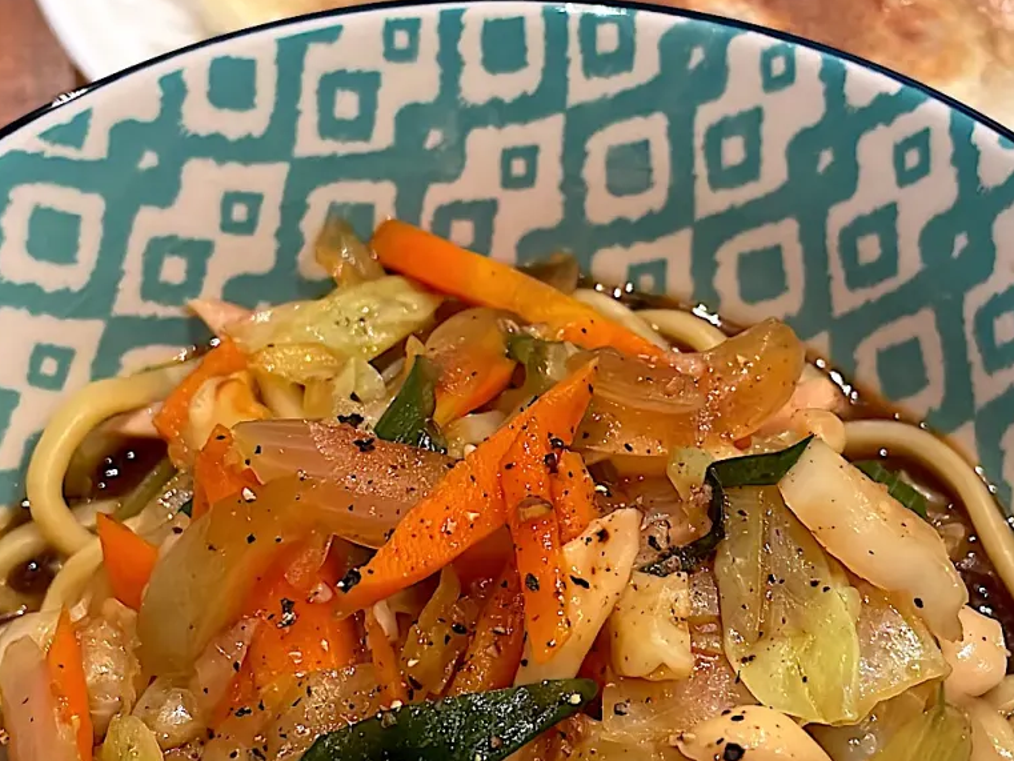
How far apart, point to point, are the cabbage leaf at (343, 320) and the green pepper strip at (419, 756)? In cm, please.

9.3 centimeters

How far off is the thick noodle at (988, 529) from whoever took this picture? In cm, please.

34.6 centimeters

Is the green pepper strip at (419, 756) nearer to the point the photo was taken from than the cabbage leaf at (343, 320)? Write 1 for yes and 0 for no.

1

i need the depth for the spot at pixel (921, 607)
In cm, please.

29.9 centimeters

